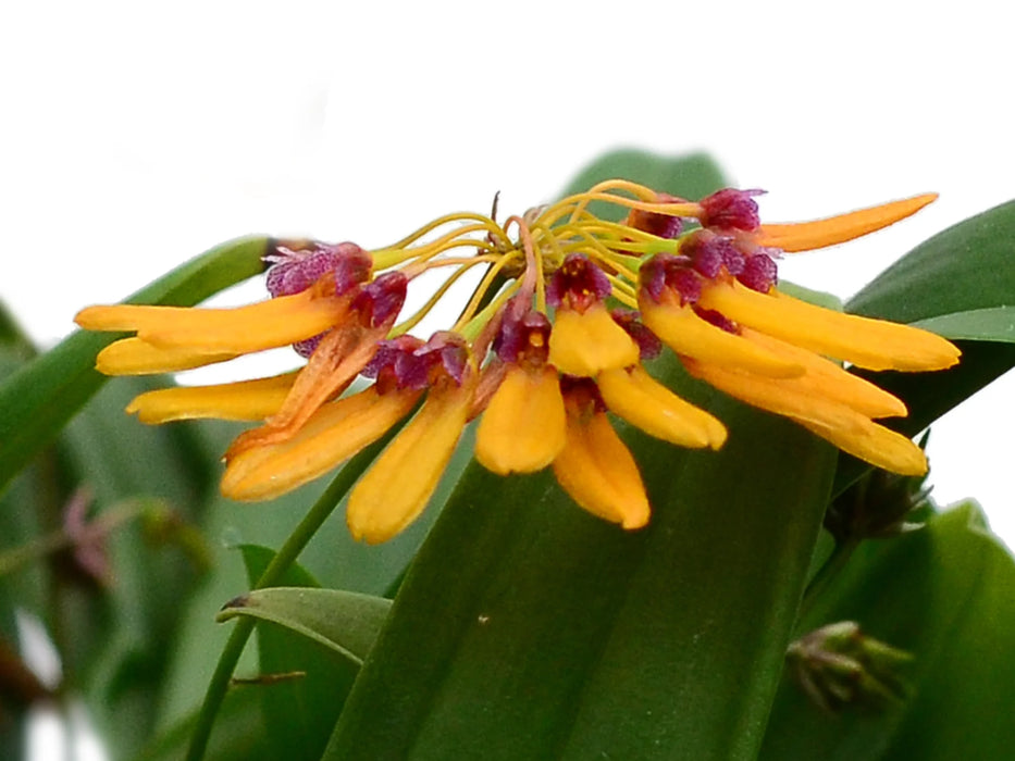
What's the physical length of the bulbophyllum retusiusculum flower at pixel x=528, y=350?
41 millimetres
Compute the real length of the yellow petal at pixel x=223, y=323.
13 millimetres
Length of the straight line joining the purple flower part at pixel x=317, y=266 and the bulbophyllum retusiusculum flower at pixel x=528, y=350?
12 millimetres
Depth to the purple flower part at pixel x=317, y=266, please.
85 millimetres
